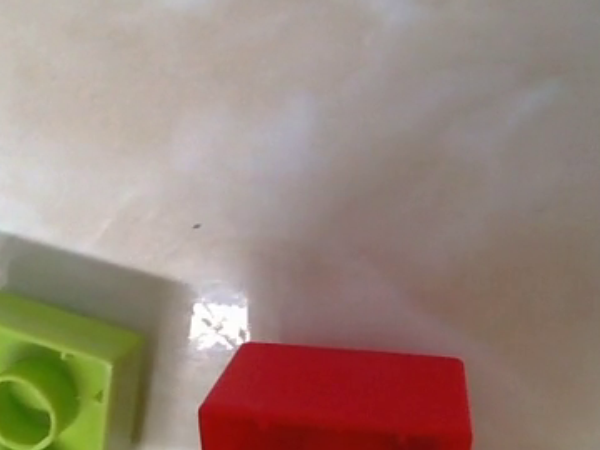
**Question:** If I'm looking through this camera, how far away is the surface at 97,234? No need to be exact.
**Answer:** ~4 inches

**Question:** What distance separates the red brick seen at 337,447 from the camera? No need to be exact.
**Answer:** ~3 inches

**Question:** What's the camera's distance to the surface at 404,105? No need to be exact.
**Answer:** ~3 inches

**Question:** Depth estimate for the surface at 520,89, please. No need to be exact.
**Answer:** ~3 inches

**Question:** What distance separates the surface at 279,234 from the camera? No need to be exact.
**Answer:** ~4 inches

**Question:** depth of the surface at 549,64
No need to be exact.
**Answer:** ~3 inches

